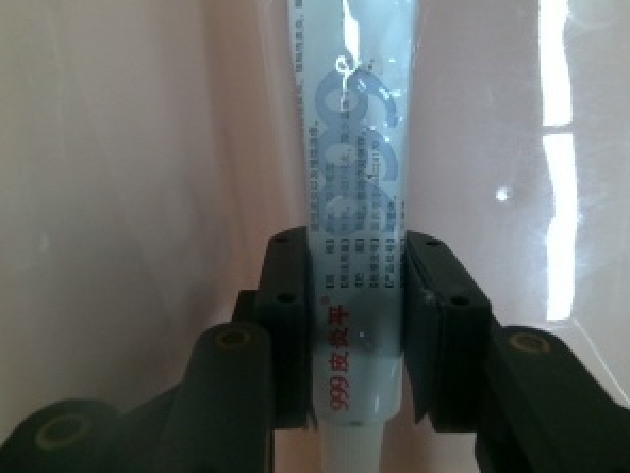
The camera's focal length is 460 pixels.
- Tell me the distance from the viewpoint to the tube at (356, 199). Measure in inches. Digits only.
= 3.4
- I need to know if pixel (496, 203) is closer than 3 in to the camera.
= No
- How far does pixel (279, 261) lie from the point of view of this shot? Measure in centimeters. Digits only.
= 9.1
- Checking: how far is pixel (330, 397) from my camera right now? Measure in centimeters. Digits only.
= 9.8
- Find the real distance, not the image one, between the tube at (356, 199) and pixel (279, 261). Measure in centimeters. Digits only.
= 1.9
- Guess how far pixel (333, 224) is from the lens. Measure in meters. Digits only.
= 0.088
